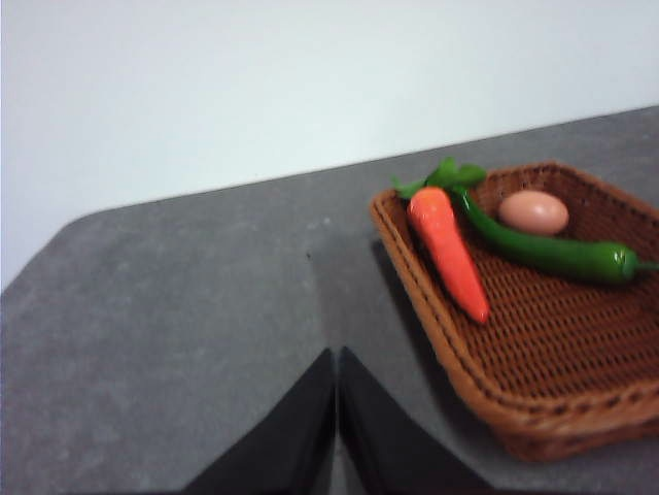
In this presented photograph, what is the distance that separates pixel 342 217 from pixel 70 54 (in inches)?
16.70

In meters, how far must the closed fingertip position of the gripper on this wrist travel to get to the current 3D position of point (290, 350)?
0.248

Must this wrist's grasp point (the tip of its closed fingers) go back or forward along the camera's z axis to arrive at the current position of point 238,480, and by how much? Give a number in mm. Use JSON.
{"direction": "back", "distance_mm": 54}

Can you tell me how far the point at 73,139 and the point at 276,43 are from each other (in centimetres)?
31.9

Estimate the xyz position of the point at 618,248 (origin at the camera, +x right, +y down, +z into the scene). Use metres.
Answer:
(0.199, 0.000, 0.334)

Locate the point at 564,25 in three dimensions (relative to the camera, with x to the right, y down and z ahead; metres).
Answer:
(0.339, -0.333, 0.701)

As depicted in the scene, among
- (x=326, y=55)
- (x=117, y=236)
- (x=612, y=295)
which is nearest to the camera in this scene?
(x=612, y=295)

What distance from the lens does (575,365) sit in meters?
0.292

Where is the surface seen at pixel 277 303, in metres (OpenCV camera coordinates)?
(-0.054, 0.051, 0.425)

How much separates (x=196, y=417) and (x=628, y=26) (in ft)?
2.662

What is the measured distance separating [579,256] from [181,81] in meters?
0.557

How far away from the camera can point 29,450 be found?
12.35 inches

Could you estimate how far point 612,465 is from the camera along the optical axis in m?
0.242

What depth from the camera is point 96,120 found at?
2.173 ft

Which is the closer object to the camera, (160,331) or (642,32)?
(160,331)

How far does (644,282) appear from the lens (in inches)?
13.07

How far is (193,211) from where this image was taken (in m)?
0.671

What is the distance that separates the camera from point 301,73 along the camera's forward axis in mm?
676

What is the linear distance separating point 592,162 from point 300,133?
0.407 metres

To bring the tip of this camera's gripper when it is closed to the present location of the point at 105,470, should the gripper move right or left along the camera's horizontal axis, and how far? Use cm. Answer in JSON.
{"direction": "left", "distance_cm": 14.4}

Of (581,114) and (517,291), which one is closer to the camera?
(517,291)

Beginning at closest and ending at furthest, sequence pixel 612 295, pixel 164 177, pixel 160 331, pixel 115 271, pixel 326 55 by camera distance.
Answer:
pixel 612 295, pixel 160 331, pixel 115 271, pixel 326 55, pixel 164 177

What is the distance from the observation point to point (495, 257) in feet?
1.361

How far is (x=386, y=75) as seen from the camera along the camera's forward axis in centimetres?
69.6

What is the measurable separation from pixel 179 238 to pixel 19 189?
11.63 inches

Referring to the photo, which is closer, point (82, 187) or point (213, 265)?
point (213, 265)

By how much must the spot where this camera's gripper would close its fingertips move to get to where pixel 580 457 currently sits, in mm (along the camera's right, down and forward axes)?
(128, 81, 126)
